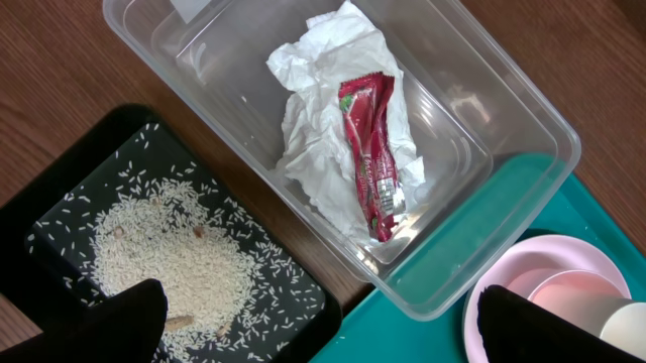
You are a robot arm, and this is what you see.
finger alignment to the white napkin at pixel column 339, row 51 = Right 14 mm; up 49 mm.
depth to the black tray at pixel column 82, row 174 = 301 mm.
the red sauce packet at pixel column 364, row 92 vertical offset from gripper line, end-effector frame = Up 20 mm.
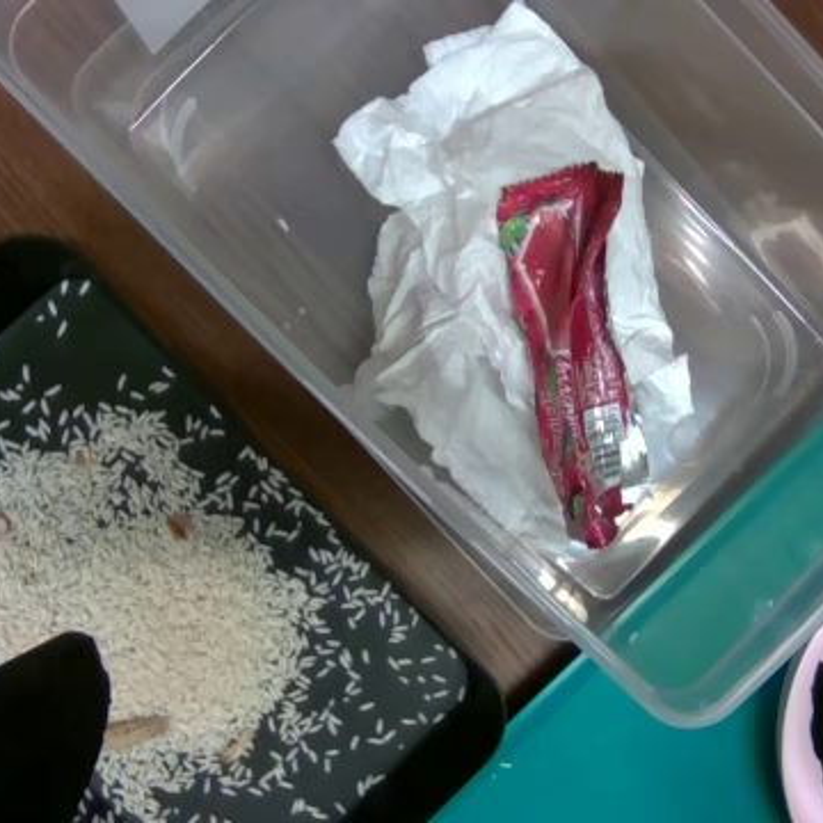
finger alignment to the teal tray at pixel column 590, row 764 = Right 57 mm; down 214 mm.
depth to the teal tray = 331 mm.
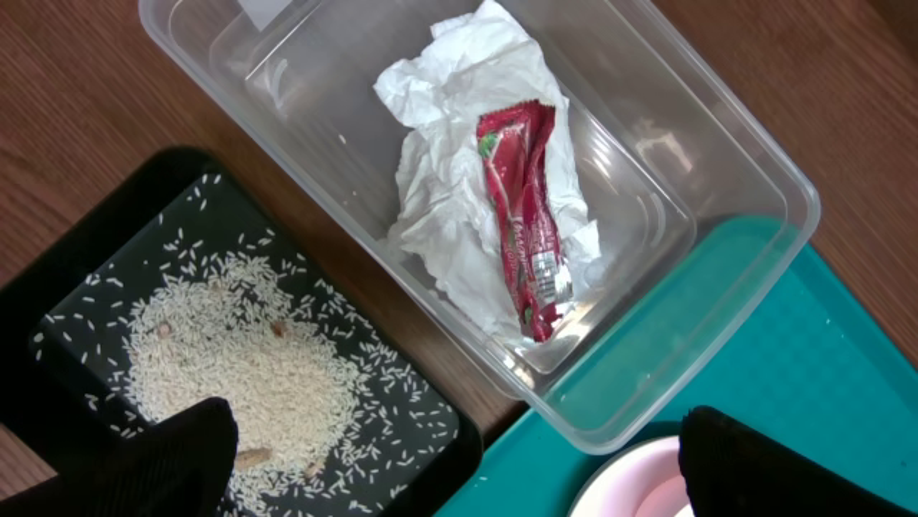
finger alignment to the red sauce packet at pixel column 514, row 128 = Right 31 mm; up 21 mm.
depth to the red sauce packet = 273 mm.
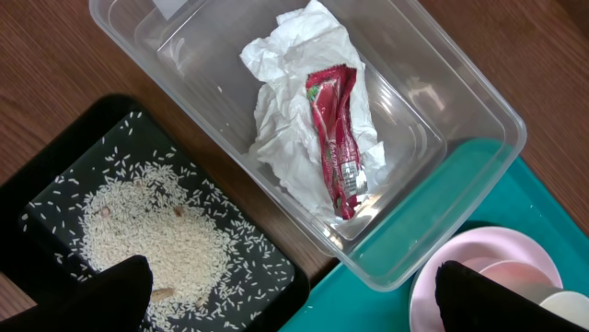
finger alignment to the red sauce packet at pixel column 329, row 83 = Right 31 mm; up 21 mm.
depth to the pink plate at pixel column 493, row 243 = 343 mm.
